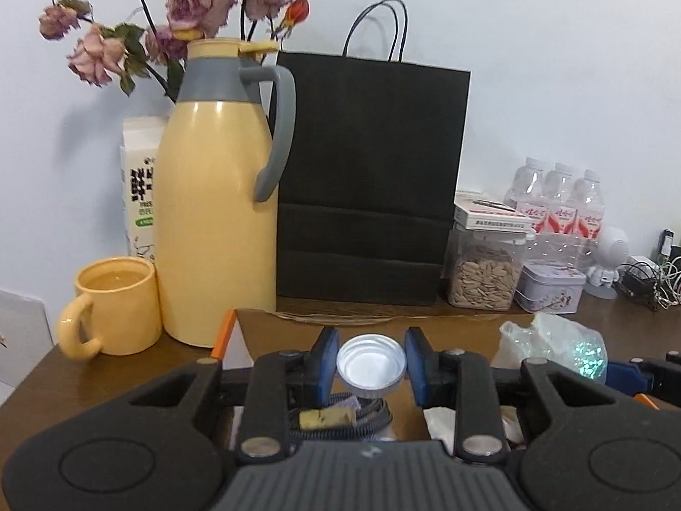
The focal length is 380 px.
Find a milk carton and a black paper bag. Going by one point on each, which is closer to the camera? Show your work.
Milk carton: at (140, 132), depth ≈ 39.1 cm
Black paper bag: at (368, 182), depth ≈ 48.9 cm
Comparison: 39.1 < 48.9
Closer: milk carton
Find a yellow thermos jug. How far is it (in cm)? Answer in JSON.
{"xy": [219, 161], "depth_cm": 32.4}
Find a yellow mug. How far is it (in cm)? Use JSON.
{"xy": [115, 306], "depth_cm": 30.5}
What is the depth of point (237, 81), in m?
0.325
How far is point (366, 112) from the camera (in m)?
0.466
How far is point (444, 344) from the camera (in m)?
0.362
